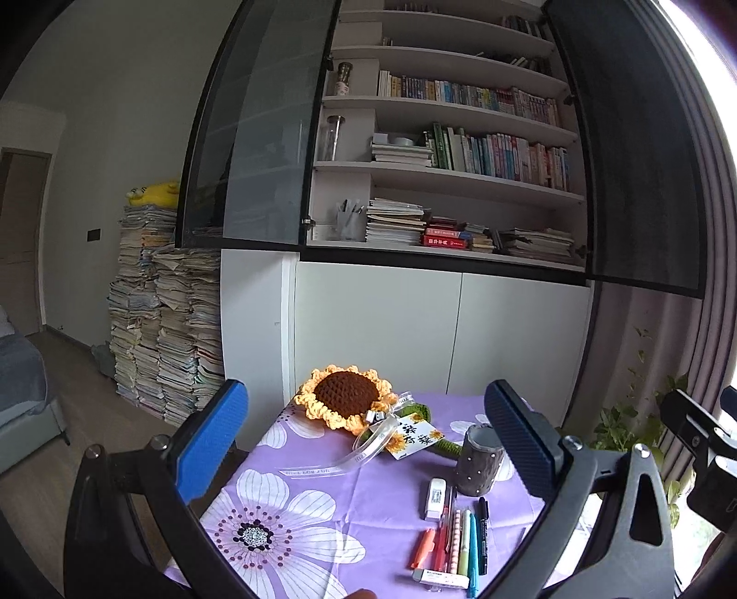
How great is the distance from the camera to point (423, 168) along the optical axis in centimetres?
82.6

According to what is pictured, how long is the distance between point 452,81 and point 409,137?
347 millimetres

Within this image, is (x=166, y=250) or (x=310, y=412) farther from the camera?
(x=166, y=250)

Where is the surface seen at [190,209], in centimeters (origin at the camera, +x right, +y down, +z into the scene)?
(-29.3, -15.0, 37.8)

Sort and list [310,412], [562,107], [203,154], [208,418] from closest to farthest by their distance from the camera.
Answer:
[208,418], [203,154], [310,412], [562,107]

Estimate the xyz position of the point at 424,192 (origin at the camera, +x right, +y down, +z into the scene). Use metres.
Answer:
(0.230, -0.453, 1.106)

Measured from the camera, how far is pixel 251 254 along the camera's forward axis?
807 mm

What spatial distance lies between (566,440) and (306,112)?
38.79 inches

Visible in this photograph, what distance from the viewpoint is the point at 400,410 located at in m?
0.53

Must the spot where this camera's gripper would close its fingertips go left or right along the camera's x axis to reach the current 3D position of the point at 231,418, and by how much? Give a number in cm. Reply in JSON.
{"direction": "left", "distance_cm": 5.3}

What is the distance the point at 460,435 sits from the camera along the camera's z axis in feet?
1.63

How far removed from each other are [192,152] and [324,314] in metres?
0.62

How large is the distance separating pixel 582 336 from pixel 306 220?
3.467ft

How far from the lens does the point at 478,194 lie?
3.281 ft

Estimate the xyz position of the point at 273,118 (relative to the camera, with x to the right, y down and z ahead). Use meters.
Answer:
(-0.242, -0.459, 0.571)

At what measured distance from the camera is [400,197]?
1.12 meters

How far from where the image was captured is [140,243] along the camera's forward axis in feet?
3.11

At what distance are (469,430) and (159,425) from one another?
55.39 inches

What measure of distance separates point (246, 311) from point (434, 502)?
0.75m

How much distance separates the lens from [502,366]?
2.821 feet

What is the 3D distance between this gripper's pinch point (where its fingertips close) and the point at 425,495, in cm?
33.5

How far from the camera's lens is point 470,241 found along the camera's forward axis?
0.90 meters

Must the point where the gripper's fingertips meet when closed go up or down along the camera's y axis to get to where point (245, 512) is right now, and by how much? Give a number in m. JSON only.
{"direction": "down", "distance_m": 0.240}

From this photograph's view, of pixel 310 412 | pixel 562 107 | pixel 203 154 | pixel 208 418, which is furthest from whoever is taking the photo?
pixel 562 107

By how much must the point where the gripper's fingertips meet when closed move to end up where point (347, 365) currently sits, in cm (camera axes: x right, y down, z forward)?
(-7.3, 17.4, 77.0)

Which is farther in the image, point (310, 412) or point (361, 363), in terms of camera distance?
point (361, 363)
